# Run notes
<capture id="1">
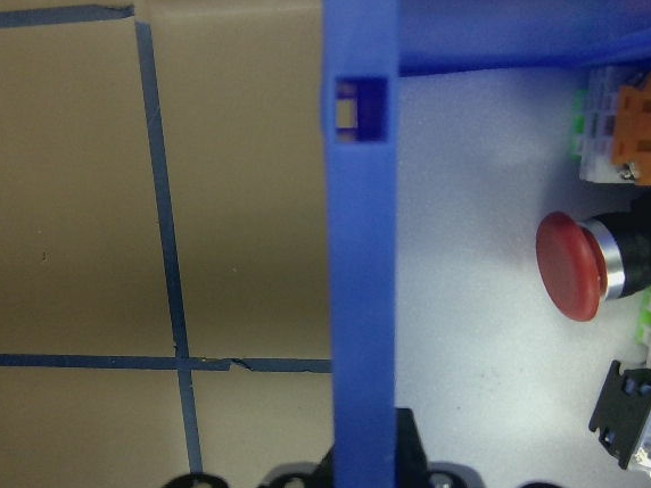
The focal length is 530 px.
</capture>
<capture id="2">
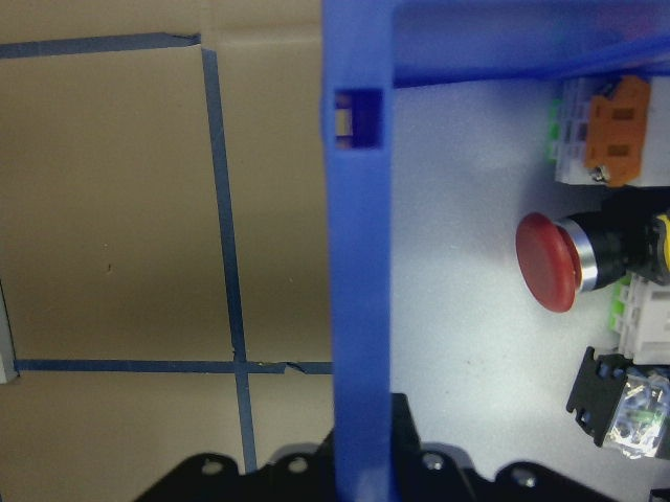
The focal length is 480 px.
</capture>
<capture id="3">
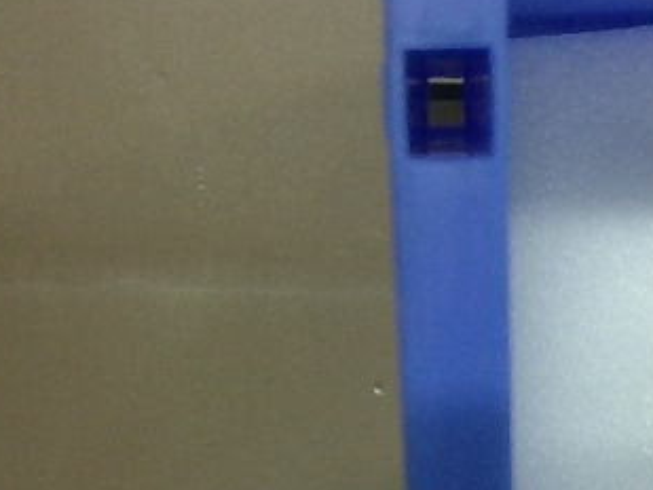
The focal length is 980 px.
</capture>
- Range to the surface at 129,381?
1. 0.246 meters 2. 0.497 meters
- 1
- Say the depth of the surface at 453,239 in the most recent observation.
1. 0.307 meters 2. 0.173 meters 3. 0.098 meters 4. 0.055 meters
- 3
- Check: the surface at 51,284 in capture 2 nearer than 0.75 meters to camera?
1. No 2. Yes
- 2
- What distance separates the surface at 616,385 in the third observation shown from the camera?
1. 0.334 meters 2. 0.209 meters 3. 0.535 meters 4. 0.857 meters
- 2
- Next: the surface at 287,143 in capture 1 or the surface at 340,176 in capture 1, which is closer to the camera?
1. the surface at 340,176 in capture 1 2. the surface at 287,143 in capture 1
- 1
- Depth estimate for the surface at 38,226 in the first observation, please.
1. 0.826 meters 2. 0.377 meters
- 2
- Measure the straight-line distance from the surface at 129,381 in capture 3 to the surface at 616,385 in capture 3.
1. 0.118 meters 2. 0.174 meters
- 1
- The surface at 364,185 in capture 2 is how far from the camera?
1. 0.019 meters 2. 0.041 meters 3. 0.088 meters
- 3
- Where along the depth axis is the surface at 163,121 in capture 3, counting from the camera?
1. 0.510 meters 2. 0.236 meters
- 2
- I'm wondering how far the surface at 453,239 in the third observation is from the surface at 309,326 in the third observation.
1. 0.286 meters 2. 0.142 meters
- 2
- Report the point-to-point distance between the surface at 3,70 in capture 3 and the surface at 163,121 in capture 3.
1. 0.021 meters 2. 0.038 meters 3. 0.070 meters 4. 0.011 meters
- 2
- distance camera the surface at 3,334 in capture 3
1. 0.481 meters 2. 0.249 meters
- 2
